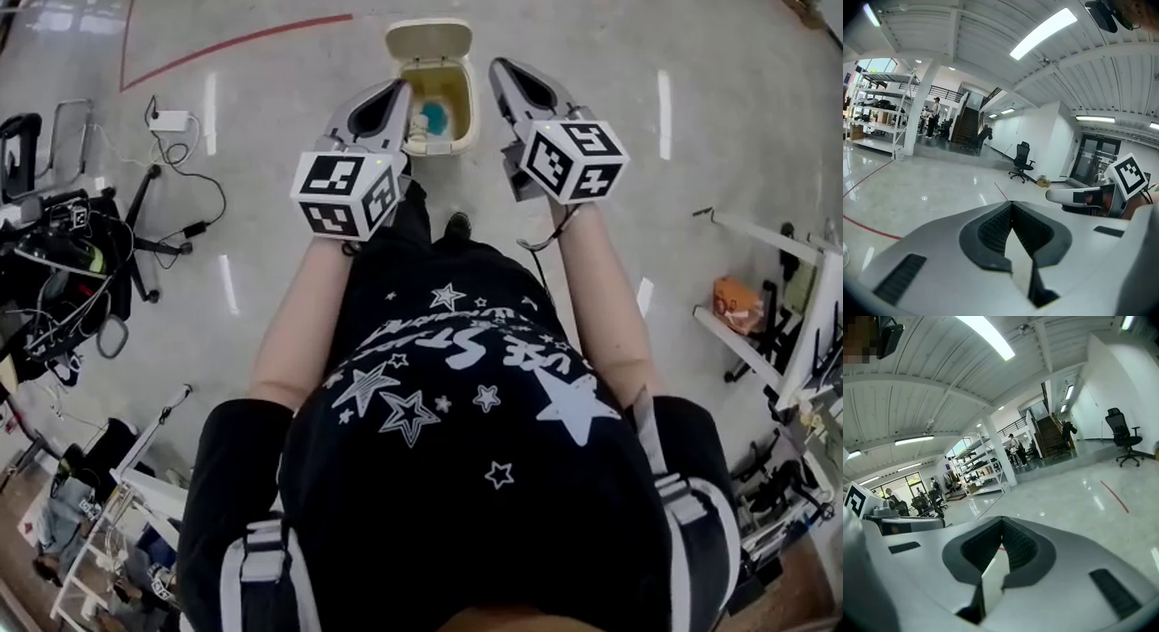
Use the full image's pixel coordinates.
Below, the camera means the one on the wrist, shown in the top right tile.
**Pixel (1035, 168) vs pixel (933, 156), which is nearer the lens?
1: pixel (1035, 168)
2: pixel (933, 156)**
2

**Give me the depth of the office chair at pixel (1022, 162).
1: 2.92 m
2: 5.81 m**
1

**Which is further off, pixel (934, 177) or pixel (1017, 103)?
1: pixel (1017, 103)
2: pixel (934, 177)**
1

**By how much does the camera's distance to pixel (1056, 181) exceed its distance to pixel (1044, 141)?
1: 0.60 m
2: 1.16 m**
1

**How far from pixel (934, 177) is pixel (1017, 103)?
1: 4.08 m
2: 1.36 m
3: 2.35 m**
1

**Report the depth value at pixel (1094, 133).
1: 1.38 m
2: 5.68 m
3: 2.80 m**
3

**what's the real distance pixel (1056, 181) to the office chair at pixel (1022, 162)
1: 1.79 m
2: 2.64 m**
1

